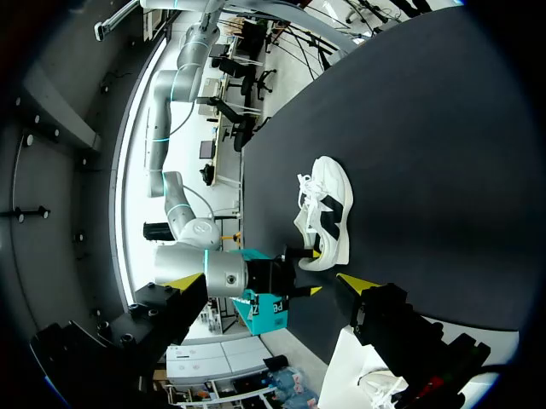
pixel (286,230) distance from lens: 70 centimeters.
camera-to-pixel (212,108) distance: 316 centimeters.
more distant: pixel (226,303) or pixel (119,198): Pixel (226,303).
